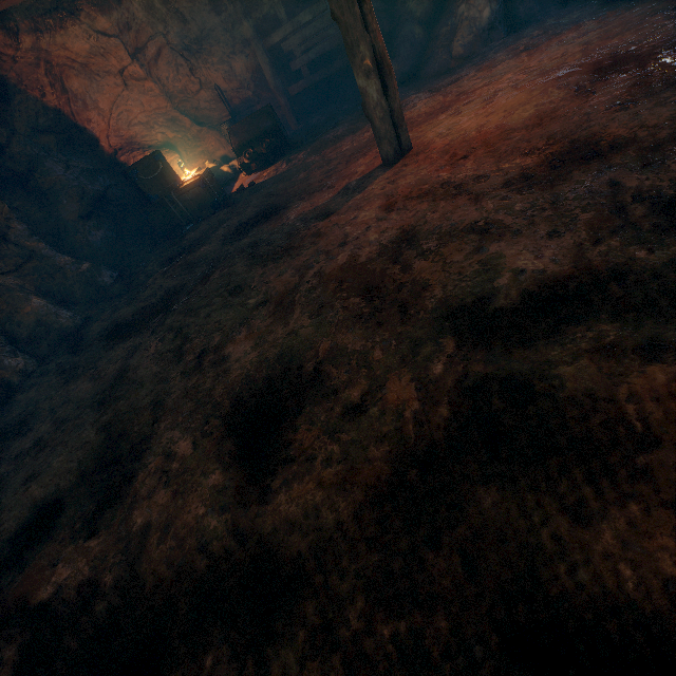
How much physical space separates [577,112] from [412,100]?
4.81 m

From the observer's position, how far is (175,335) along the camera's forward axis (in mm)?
4480

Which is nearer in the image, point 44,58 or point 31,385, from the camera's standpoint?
point 31,385

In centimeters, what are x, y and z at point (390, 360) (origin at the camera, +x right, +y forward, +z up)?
(42, 271, -18)

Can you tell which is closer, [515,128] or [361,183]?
[515,128]

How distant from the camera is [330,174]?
6852 millimetres

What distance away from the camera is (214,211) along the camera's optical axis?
8.90 m

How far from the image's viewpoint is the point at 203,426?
10.3 feet

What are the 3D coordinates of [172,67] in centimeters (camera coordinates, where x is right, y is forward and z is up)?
(-531, 1087, 871)

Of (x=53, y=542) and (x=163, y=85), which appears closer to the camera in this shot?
(x=53, y=542)

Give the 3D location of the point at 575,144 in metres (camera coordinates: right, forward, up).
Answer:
(2.54, 3.62, 2.08)

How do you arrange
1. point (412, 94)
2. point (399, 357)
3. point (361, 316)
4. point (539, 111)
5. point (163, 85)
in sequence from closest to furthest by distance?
point (399, 357) < point (361, 316) < point (539, 111) < point (412, 94) < point (163, 85)

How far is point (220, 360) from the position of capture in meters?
3.74

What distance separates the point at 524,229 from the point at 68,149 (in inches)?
509

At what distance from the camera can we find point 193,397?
11.5 ft

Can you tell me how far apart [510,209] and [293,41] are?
34.4 ft

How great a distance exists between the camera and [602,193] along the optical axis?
2.94m

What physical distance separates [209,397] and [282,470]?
1.33 m

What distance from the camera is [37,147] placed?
9.16 metres

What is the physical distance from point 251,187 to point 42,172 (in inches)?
213

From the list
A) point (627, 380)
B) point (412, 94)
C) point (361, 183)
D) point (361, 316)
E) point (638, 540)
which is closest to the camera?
point (638, 540)

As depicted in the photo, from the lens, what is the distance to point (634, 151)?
3.11 metres

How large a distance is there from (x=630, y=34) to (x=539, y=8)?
17.2 ft
